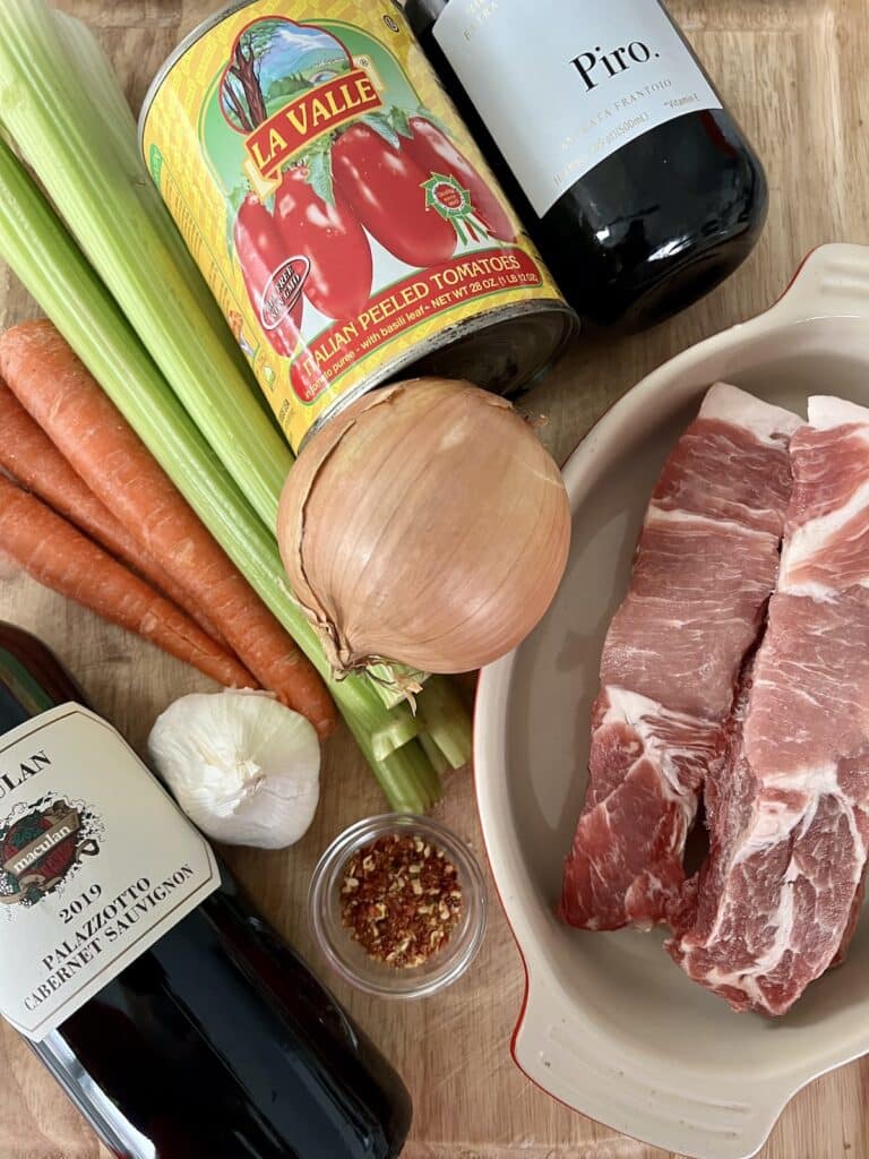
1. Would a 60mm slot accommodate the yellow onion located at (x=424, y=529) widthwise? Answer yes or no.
no
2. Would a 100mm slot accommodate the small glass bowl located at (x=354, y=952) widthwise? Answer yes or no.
yes
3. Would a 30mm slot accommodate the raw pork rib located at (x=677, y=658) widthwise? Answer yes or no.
no
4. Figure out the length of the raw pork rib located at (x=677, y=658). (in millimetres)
My estimate is 180mm.
